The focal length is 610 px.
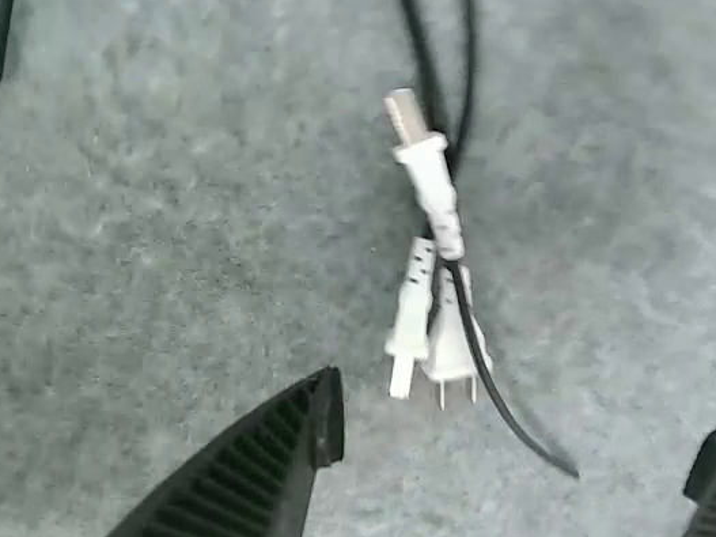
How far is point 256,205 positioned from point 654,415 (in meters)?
0.19

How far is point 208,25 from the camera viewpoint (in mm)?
179

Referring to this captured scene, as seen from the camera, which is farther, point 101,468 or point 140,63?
point 101,468

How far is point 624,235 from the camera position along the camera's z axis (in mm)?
230

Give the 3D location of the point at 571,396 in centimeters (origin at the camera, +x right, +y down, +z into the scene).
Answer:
(8.7, 5.2, 24.5)

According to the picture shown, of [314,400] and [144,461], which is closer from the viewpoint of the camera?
[314,400]

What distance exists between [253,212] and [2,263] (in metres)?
0.07

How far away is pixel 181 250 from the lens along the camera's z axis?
0.635 ft

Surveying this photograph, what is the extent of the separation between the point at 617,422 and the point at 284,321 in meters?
0.15

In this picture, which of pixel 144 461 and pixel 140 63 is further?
pixel 144 461

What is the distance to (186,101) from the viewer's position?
183 millimetres

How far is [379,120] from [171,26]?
0.213ft

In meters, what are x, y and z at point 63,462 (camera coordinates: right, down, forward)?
(-0.096, 0.063, 0.204)

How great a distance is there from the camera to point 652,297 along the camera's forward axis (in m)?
0.24

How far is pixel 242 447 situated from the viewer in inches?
3.95

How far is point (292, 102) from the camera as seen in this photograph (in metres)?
0.19

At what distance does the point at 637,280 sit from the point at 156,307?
179mm

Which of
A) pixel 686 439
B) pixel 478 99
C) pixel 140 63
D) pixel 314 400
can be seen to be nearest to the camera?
pixel 314 400

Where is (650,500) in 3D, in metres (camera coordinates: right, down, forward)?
(0.134, 0.107, 0.271)

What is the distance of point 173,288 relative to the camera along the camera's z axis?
196 millimetres

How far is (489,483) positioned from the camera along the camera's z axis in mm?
247

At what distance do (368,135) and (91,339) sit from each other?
107 mm

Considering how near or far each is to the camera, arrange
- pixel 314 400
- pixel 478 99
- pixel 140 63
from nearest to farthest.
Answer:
pixel 314 400, pixel 140 63, pixel 478 99
